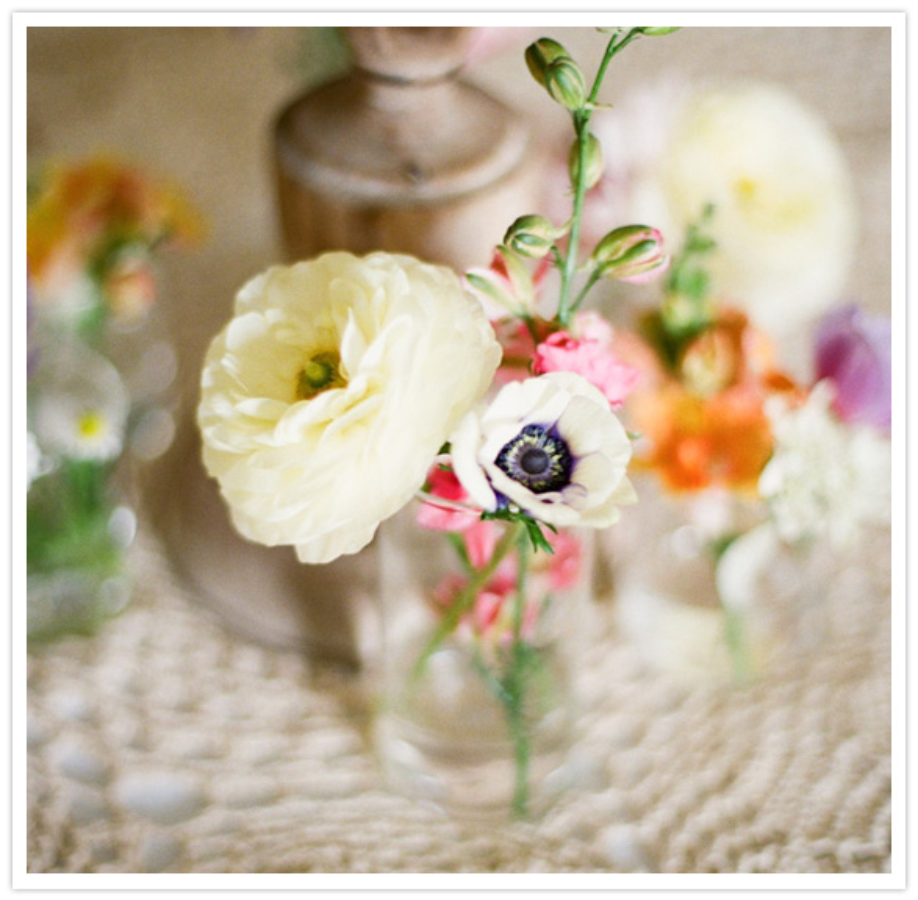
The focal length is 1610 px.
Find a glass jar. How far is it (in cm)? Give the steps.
Location: (480, 666)
Opposite edges: (477, 522), (480, 816)
Size in the image = sqrt((480 - 477)^2 + (816 - 522)^2) = 294 px
True size: about 9.4 cm
Depth = focal length * true size / size in the image = 1610 * 9.4 / 294 = 51.5 cm
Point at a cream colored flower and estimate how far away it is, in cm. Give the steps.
Location: (338, 394)
Opposite edges: (238, 528), (438, 266)
Size in the image = sqrt((438 - 238)^2 + (528 - 266)^2) = 330 px
True size: about 8.2 cm
Depth = focal length * true size / size in the image = 1610 * 8.2 / 330 = 40.0 cm
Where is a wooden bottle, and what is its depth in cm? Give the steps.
Location: (404, 153)
Opposite edges: (276, 157), (535, 153)
Size in the image = sqrt((535 - 276)^2 + (157 - 153)^2) = 259 px
True size: about 8.3 cm
Depth = focal length * true size / size in the image = 1610 * 8.3 / 259 = 51.6 cm
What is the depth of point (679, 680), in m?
0.565
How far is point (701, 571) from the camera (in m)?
0.566
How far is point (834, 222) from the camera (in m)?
0.558
